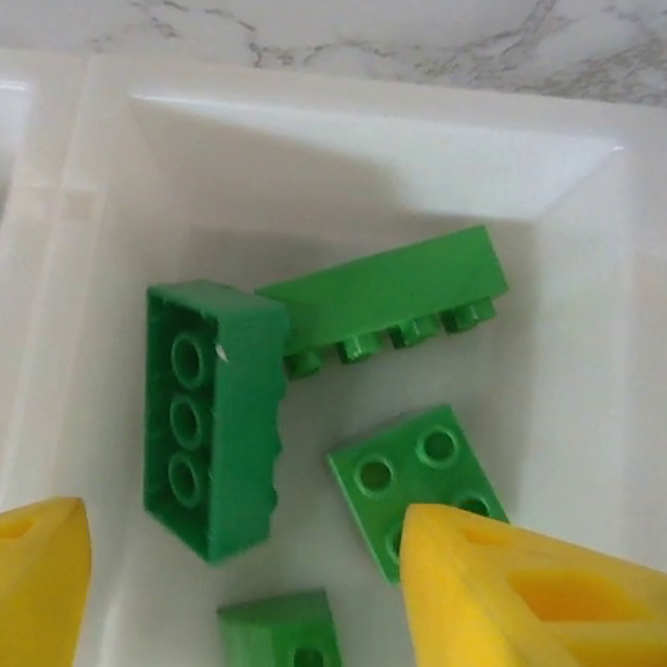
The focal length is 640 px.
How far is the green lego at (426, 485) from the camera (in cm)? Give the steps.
Physical size ≈ 3.1 cm
Edge pixels: (355, 521), (476, 461)
Size in the image = √((476 - 355)² + (521 - 461)²) = 135 px
Depth = focal length × physical size / size in the image = 640 × 3.1 / 135 = 14.7 cm
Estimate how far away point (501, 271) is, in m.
0.166
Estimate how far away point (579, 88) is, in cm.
21.3
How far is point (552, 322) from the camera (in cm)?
15.2
